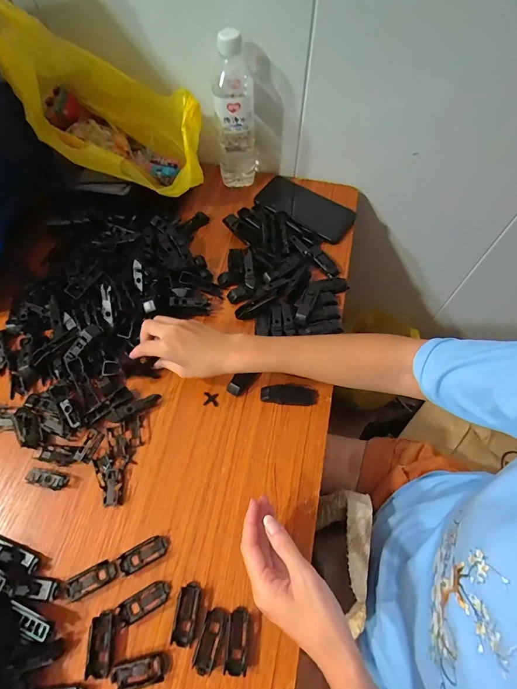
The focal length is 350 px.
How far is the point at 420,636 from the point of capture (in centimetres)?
32.1

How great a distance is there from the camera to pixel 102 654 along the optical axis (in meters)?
0.33

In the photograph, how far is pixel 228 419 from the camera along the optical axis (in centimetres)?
43.8

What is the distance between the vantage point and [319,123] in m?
0.56

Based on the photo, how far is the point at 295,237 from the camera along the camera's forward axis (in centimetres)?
54.8

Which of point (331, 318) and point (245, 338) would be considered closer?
point (245, 338)

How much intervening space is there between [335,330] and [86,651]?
440 mm

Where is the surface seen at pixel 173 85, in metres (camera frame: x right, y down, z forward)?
(-0.139, -0.423, 0.571)

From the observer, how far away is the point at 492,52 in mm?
189

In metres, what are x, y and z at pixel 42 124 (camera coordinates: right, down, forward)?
(-0.288, -0.294, 0.468)

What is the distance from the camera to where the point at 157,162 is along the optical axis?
605 mm

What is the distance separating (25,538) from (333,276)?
0.51m

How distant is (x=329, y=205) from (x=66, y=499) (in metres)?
0.59

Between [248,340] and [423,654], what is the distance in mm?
332

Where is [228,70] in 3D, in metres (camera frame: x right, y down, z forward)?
(-0.044, -0.412, 0.526)

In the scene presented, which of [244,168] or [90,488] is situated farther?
[244,168]

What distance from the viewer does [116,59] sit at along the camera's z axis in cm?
56.5

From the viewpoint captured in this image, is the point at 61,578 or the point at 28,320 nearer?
the point at 61,578

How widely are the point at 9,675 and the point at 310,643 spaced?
0.900ft

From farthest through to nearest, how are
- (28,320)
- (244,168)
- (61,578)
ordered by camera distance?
(244,168), (28,320), (61,578)

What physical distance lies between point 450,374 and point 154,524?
0.34 metres

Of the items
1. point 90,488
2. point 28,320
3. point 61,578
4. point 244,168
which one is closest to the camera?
point 61,578

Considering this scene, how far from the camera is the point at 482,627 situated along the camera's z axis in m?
0.24
